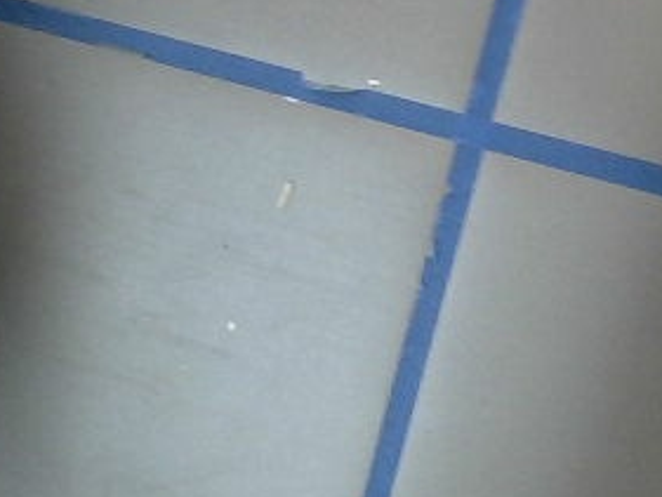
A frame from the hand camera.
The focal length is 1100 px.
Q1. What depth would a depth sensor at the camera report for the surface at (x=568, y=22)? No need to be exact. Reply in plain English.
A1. Somewhere near 37 cm.

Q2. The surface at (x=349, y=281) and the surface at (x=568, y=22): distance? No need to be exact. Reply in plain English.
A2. Straight line: 12 cm.

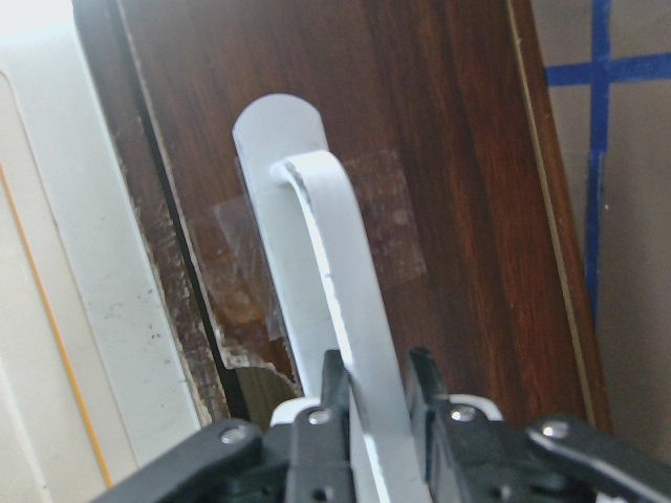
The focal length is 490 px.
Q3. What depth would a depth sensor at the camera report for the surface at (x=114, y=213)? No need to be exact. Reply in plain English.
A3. Somewhere near 19 cm.

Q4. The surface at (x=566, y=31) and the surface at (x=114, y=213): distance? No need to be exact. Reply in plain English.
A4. Straight line: 22 cm.

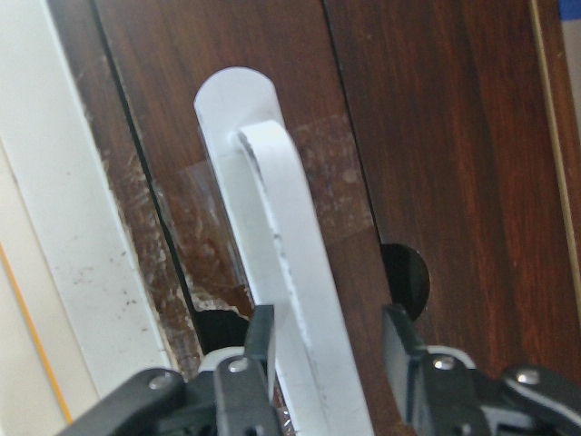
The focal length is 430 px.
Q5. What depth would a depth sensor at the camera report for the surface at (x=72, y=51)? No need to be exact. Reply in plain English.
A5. Somewhere near 14 cm.

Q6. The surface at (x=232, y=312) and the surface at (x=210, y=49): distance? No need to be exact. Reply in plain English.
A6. Straight line: 10 cm.

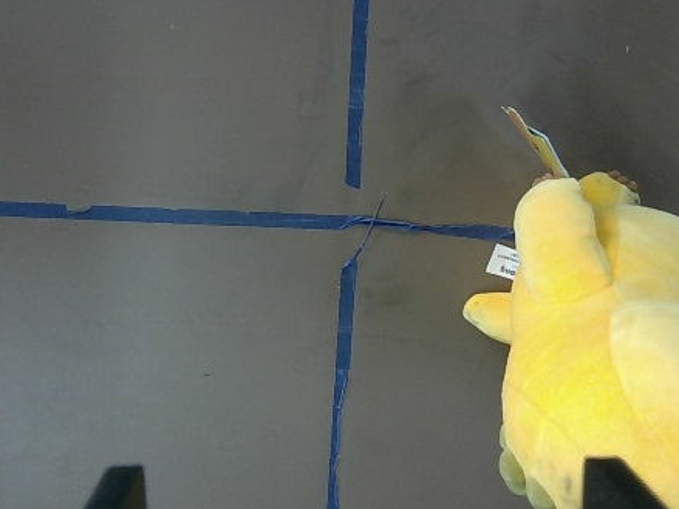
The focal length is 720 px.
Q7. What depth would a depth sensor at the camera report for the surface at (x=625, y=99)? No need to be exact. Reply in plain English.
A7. Somewhere near 47 cm.

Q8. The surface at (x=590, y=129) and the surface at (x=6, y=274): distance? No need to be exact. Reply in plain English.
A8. Straight line: 40 cm.

